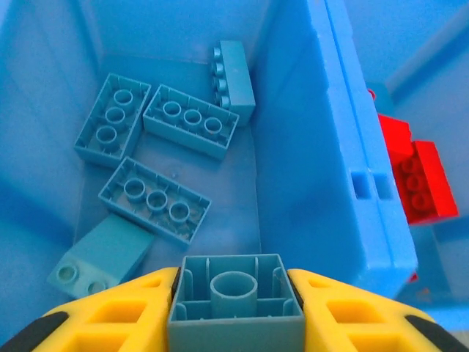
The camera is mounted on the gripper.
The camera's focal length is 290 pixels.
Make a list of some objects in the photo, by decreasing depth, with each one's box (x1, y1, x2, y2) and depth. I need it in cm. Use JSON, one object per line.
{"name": "blue plastic bin", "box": [345, 0, 469, 331], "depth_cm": 25.6}
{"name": "red toy brick", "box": [378, 114, 413, 166], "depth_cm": 23.3}
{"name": "red toy brick", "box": [393, 141, 459, 224], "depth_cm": 22.4}
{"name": "teal sloped toy brick", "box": [143, 85, 239, 159], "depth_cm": 20.8}
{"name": "teal sloped toy brick", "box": [75, 73, 151, 168], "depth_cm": 19.2}
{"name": "teal sloped toy brick", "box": [98, 157, 211, 245], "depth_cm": 18.4}
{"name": "teal sloped toy brick", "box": [47, 214, 154, 298], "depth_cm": 15.7}
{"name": "blue plastic bin", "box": [0, 0, 417, 343], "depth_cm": 14.5}
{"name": "teal sloped toy brick", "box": [167, 254, 305, 352], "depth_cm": 7.5}

